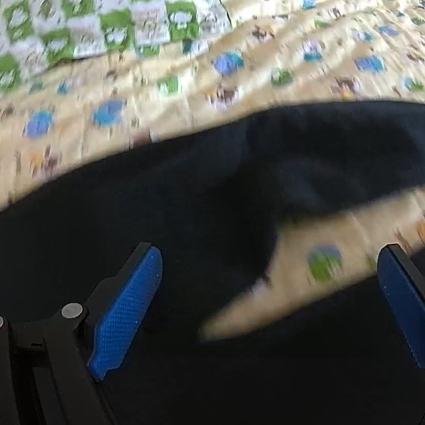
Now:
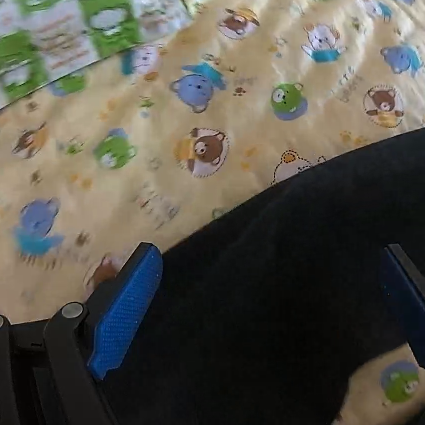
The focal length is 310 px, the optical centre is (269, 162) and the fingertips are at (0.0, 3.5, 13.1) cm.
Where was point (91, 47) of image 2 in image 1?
[167, 32]
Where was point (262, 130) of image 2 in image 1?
[260, 90]
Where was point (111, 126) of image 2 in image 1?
[170, 75]
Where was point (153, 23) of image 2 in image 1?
[207, 27]
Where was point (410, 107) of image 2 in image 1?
[365, 90]
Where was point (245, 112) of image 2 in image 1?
[252, 80]
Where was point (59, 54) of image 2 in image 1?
[146, 31]
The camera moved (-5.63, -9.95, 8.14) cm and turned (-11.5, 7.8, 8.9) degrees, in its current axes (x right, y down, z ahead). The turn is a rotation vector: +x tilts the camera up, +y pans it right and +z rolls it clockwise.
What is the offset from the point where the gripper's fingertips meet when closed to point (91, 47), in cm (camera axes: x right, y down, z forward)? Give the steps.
In image 1: (167, 32)
Lens distortion: noticeable, but triangulation still works here
With the camera's turn undone = (167, 32) rotated by (11.5, -7.8, -8.9) degrees = (74, -36)
Disparity in y = -36 − 47 = -83 px
Pixels from centre = -36 − 162 = -198 px
Depth = (focal length × move down − pixels from centre × move ahead) ÷ disparity = (310 × (-9.95) − (-198) × 8.14) ÷ (-83) = (-3084.5 − (-1611.72)) ÷ (-83) = -1472.78 ÷ (-83) = 17.7 cm
Right of the camera ≈ -12.2 cm
Down from the camera ≈ -8.0 cm
Offset = (right, down, depth) − fingertips = (-12.2, -8.0, 17.7) − (0.0, 3.5, 13.1) = (-12.2, -11.5, 4.6) cm
Would closing now pinch that exact spot? no
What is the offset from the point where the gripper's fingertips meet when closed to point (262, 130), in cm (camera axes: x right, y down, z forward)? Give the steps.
In image 1: (260, 90)
Lens distortion: small
With the camera's turn undone = (260, 90) rotated by (11.5, -7.8, -8.9) degrees = (198, 25)
Disparity in y = 25 − 130 = -105 px
Pixels from centre = 25 − 162 = -137 px
Depth = (focal length × move down − pixels from centre × move ahead) ÷ disparity = (310 × (-9.95) − (-137) × 8.14) ÷ (-105) = (-3084.5 − (-1115.18)) ÷ (-105) = -1969.32 ÷ (-105) = 18.8 cm
Right of the camera = (x − centre x) × depth ÷ focal length = (262 − 269) × 18.8 ÷ 310 = -0.4 cm
Down from the camera = (y − centre y) × depth ÷ focal length = (130 − 162) × 18.8 ÷ 310 = -1.9 cm
Offset = (right, down, depth) − fingertips = (-0.4, -1.9, 18.8) − (0.0, 3.5, 13.1) = (-0.4, -5.4, 5.7) cm
Would closing now pinch that exact spot? no
